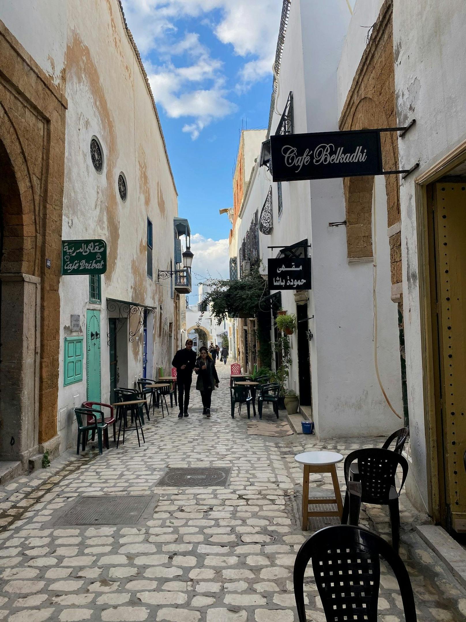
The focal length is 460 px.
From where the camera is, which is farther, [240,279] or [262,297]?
[240,279]

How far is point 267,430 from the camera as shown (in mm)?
9109

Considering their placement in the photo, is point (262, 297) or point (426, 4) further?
point (262, 297)

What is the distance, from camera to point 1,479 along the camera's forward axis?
5395 millimetres

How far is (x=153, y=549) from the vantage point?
391 cm

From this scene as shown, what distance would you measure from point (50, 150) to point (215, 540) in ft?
18.7

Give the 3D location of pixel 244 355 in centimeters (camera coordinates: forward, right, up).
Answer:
(2375, 58, -232)

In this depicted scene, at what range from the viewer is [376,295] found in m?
8.02

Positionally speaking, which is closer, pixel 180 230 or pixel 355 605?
pixel 355 605

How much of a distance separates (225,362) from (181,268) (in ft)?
38.5

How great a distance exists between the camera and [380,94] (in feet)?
18.0

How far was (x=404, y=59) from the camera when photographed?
4305 millimetres

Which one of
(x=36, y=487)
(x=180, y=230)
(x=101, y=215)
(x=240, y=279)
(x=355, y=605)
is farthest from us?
(x=180, y=230)

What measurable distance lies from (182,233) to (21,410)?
70.3ft

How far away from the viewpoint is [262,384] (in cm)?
1159

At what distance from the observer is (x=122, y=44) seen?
1173cm

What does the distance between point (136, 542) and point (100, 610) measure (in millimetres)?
1016

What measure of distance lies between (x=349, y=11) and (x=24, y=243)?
22.7 feet

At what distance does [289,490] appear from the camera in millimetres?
5438

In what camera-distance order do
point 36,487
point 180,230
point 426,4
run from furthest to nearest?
point 180,230
point 36,487
point 426,4

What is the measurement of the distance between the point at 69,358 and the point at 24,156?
10.3 feet

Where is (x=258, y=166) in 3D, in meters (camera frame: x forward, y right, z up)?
(16.11, 0.90, 5.08)

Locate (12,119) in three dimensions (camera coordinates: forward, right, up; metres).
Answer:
(5.77, -2.77, 2.40)
